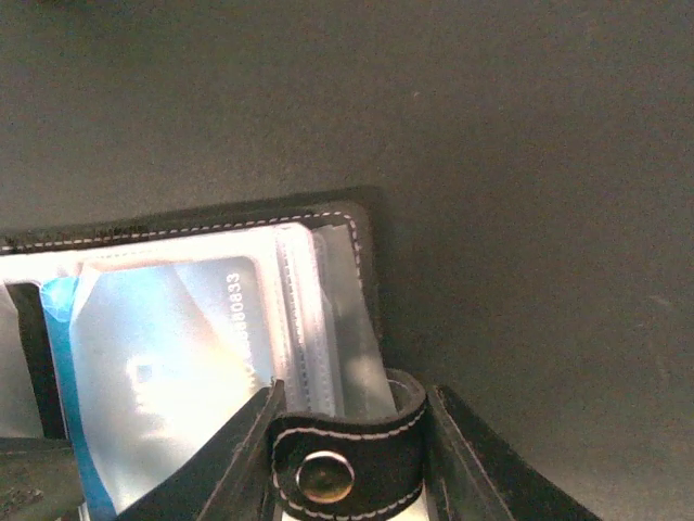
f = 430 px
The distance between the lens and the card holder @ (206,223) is 0.12 meters.
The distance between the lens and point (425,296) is 0.11 meters.
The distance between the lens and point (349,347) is 0.10 meters.
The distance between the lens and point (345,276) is 0.10 meters.
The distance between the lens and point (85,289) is 0.10 meters.
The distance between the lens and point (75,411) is 0.11 meters.
